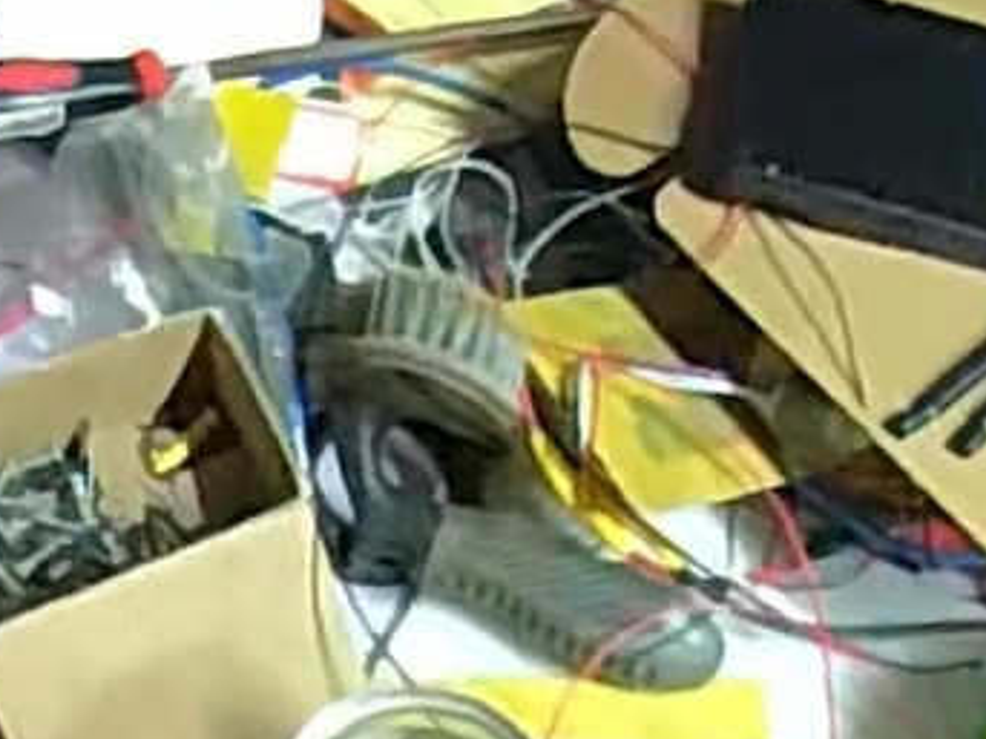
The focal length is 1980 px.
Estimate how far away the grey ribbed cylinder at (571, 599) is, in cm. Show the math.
Opposite edges: (431, 537), (719, 673)
Physical size ≈ 10.8 cm
Apparent size = sqrt((719 - 431)^2 + (673 - 537)^2) = 318 px
Depth = focal length * physical size / apparent size = 1980 * 10.8 / 318 = 67.2 cm
